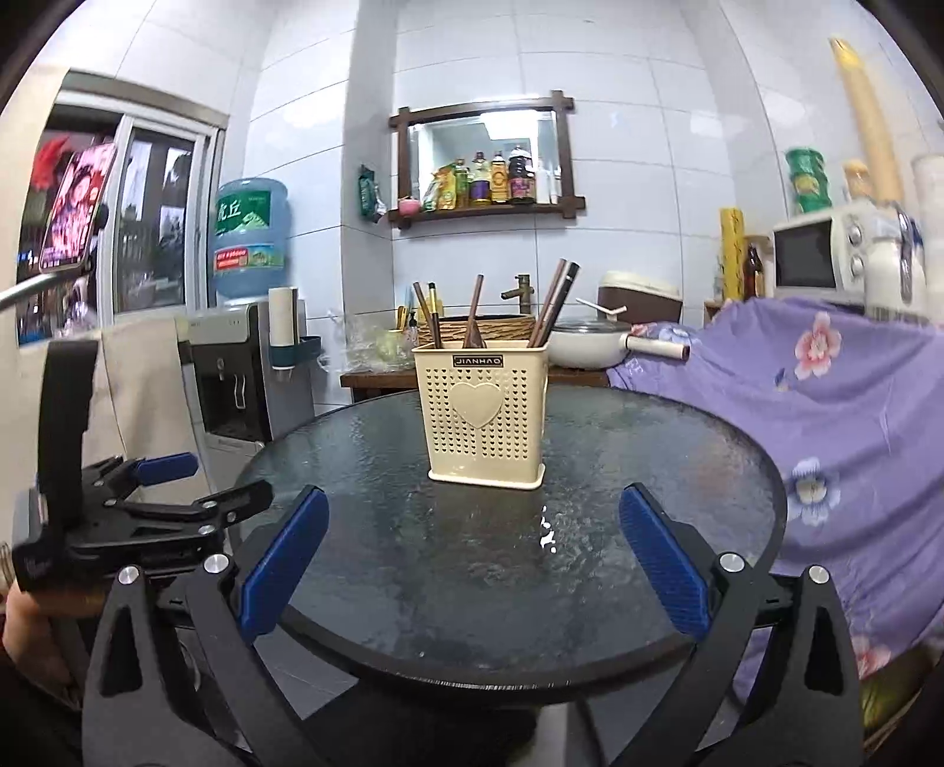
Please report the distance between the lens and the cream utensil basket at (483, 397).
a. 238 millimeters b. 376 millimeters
b
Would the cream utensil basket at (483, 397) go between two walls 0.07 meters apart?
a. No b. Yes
a
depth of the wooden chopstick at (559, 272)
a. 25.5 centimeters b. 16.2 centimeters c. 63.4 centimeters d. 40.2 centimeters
d
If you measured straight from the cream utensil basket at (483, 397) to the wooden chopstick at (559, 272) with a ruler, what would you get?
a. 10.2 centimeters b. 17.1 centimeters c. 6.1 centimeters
b
